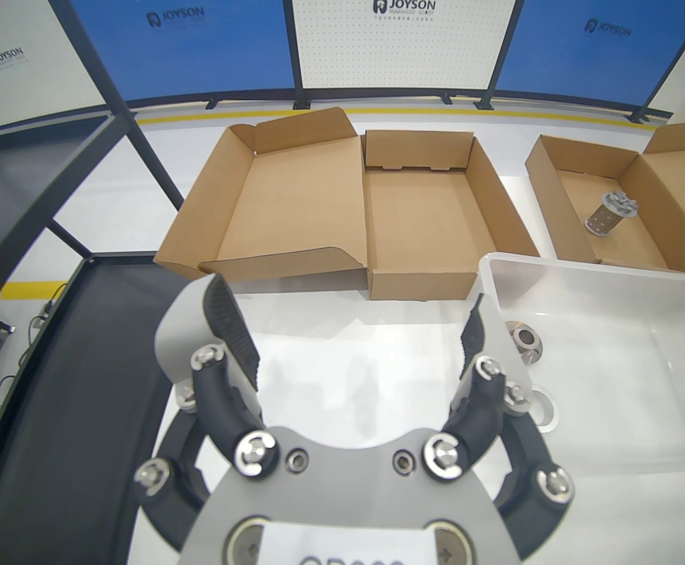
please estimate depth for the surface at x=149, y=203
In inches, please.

47.4 in

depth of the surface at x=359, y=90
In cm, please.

171.0 cm

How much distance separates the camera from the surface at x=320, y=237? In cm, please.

35.1 cm

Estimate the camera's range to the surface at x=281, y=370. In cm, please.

31.0 cm

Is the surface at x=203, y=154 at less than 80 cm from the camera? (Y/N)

N

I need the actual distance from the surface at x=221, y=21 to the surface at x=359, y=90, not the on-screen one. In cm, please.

93.4 cm

